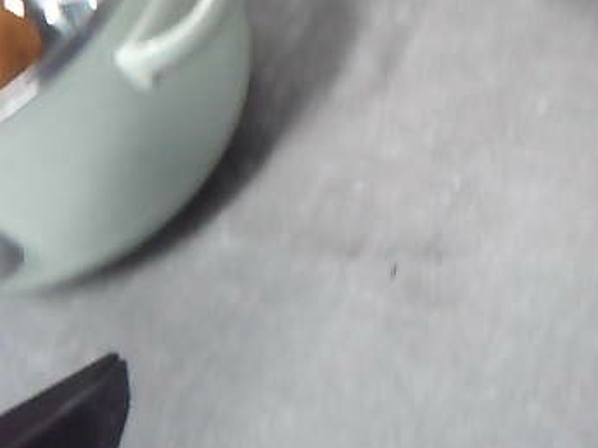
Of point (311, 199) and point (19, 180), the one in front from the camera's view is point (19, 180).
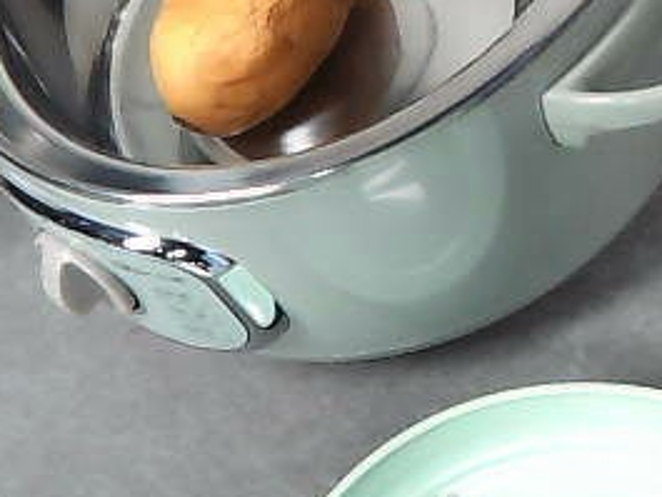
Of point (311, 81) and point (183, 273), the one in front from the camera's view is point (183, 273).
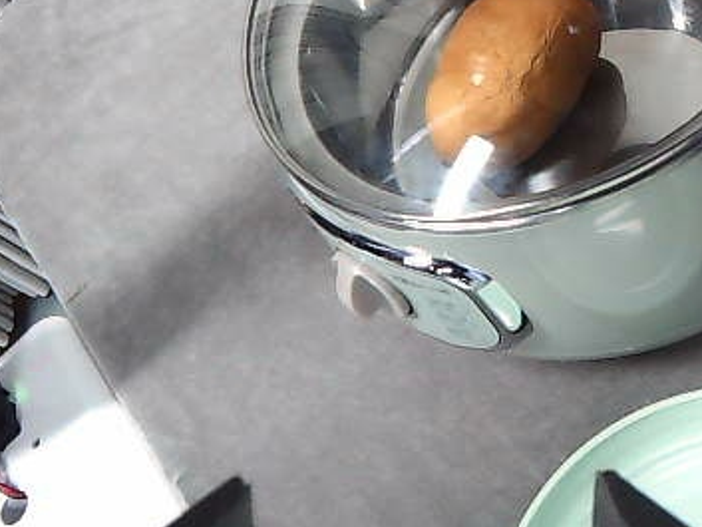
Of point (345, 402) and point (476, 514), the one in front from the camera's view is point (476, 514).
